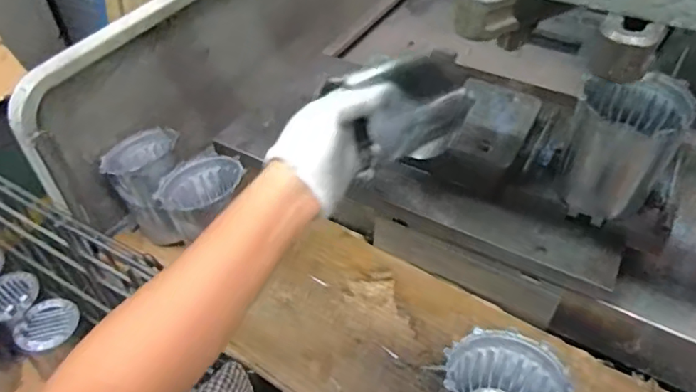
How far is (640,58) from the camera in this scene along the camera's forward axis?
284 millimetres

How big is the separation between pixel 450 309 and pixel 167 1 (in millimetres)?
480

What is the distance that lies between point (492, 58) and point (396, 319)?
2.239 ft

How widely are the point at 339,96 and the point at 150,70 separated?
13.82 inches

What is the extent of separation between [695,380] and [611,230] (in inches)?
6.65

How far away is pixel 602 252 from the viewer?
0.54 metres

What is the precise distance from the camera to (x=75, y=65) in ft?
1.84

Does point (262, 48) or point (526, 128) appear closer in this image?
point (526, 128)

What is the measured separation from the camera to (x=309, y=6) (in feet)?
3.08

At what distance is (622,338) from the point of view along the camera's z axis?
0.56 m

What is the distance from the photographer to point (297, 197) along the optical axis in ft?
1.33

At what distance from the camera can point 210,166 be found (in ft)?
2.07

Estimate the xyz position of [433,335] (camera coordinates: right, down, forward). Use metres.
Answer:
(0.090, 0.148, 0.579)

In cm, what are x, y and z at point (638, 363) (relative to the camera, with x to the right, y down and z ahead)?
(29.5, 17.1, 56.2)

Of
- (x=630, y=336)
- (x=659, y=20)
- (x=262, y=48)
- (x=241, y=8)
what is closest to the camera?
(x=659, y=20)

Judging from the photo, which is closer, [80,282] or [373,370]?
[373,370]

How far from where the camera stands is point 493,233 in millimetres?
560

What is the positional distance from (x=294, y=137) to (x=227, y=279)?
0.384 feet

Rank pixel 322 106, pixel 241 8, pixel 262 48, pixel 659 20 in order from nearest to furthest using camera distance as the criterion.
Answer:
pixel 659 20
pixel 322 106
pixel 241 8
pixel 262 48

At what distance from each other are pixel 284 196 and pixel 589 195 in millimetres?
309

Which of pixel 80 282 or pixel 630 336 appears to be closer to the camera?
pixel 630 336

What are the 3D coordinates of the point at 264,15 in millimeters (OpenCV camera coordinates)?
(-124, -266, 804)

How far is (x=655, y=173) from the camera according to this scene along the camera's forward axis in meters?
0.50
